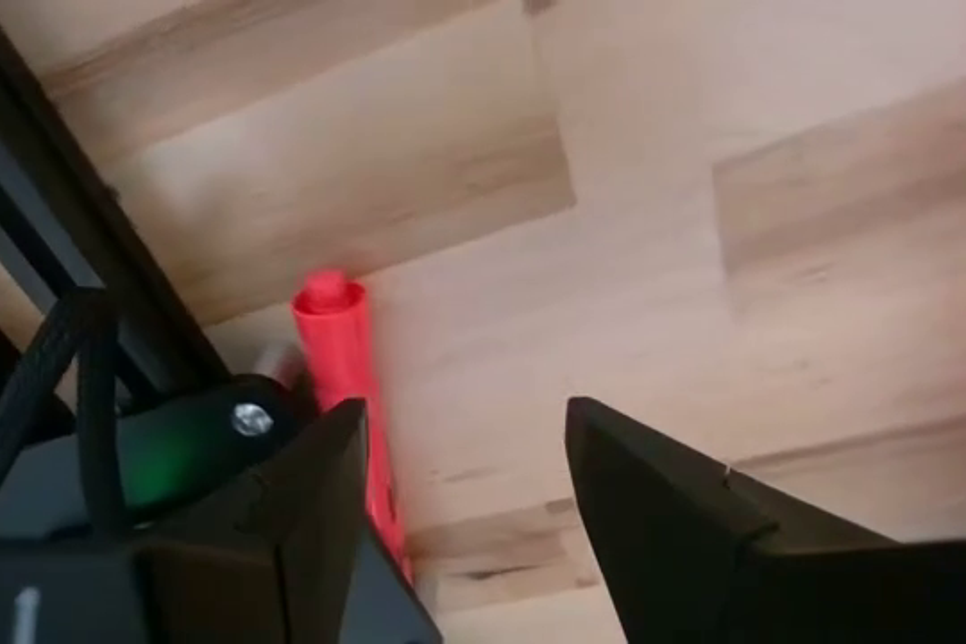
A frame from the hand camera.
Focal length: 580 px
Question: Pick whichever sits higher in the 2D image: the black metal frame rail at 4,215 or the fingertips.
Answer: the black metal frame rail at 4,215

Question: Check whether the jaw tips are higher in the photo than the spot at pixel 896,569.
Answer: yes

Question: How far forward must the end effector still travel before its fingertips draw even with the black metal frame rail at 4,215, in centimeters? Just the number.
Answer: 2.6

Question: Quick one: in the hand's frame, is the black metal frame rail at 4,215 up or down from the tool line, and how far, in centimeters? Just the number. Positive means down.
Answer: -3.6

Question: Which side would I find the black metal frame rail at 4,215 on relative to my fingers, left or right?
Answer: left

